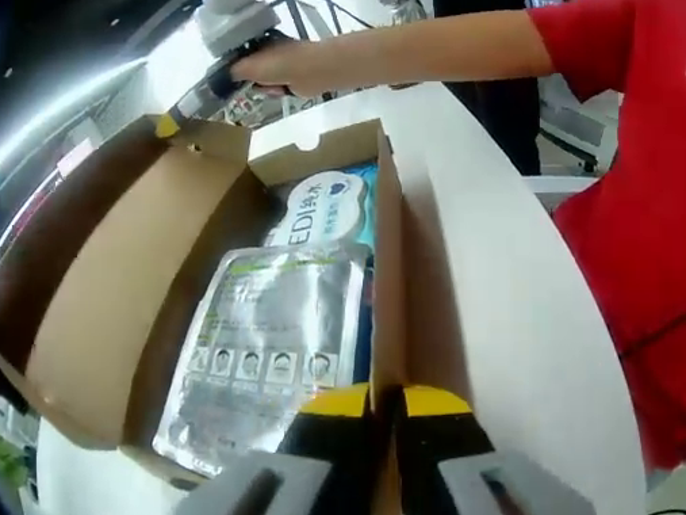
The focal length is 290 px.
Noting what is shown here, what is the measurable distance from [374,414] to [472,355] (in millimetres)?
105

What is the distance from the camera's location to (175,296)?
188 mm

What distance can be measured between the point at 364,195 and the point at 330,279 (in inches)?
3.25

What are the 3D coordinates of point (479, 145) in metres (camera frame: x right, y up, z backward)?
(0.177, 0.150, -0.328)

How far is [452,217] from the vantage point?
257 millimetres

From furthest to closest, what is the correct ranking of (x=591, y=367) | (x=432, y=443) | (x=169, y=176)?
1. (x=169, y=176)
2. (x=591, y=367)
3. (x=432, y=443)

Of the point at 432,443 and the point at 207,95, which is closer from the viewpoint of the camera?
the point at 432,443

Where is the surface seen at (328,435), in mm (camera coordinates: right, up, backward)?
(-6, -54, -75)

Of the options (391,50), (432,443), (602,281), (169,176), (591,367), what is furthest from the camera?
(169,176)

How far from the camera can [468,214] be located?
25.1cm

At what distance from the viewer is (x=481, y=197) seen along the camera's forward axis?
0.857 feet

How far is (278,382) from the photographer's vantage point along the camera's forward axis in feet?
0.437

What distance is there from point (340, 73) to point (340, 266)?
180 mm

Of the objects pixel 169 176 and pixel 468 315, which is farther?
pixel 169 176

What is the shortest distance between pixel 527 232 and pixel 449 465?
21.7 cm

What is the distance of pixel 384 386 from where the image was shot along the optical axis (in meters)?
0.102

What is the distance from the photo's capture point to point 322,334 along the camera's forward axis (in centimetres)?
14.4

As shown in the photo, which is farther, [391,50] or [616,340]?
[391,50]

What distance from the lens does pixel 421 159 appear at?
0.348m

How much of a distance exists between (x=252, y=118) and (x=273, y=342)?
15.170 feet

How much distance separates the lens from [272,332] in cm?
15.4

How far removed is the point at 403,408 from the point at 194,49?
5346 mm

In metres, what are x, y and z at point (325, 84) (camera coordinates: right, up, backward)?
(-0.021, 0.162, -0.236)
